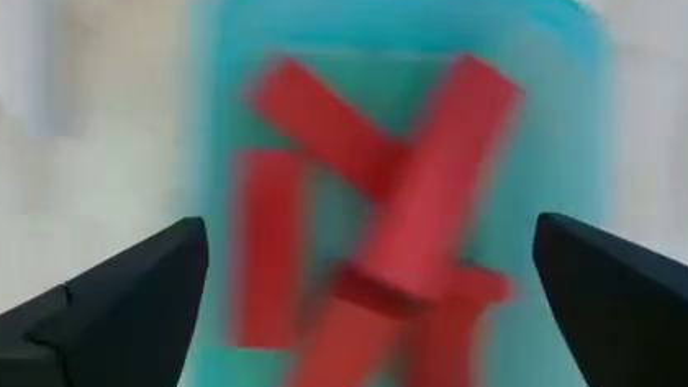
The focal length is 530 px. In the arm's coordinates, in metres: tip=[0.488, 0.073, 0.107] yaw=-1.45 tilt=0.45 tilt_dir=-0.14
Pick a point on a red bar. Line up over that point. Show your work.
Red bar: pixel (271, 215)
Going straight down, the gripper lands at: (315, 217)
Gap right in the picture ≈ -0.018 m
Gap up in the picture ≈ 0.002 m
Picture right, in the arm's axes = (cos(yaw), sin(yaw)) = (cos(-1.45), sin(-1.45)) = (0.121, -0.993)
Picture up, in the arm's axes = (-sin(yaw), cos(yaw)) = (0.993, 0.121)
Move = gap right × picture right + gap up × picture up = -0.018 × (0.121, -0.993) + 0.002 × (0.993, 0.121) = (0.000, 0.018) m
Goal = tip + move = (0.488, 0.073) + (0.000, 0.018) = (0.488, 0.091) m
Length of the move = √(0.000² + 0.018²) = 0.018 m
Lined up before the move (within 0.02 m)? 0.018 < 0.02, so yes
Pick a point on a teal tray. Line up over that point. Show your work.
Teal tray: pixel (375, 28)
Going straight down, the gripper lands at: (315, 217)
Gap right in the picture ≈ 0.022 m
Gap up in the picture ≈ 0.074 m
Picture right, in the arm's axes = (cos(yaw), sin(yaw)) = (cos(-1.45), sin(-1.45)) = (0.121, -0.993)
Picture up, in the arm's axes = (-sin(yaw), cos(yaw)) = (0.993, 0.121)
Move = gap right × picture right + gap up × picture up = 0.022 × (0.121, -0.993) + 0.074 × (0.993, 0.121) = (0.076, -0.013) m
Goal = tip + move = (0.488, 0.073) + (0.076, -0.013) = (0.564, 0.060) m
Length of the move = √(0.076² + (-0.013)²) = 0.077 m
Lined up before the move (within 0.02 m)? 0.077 ≥ 0.02, so no
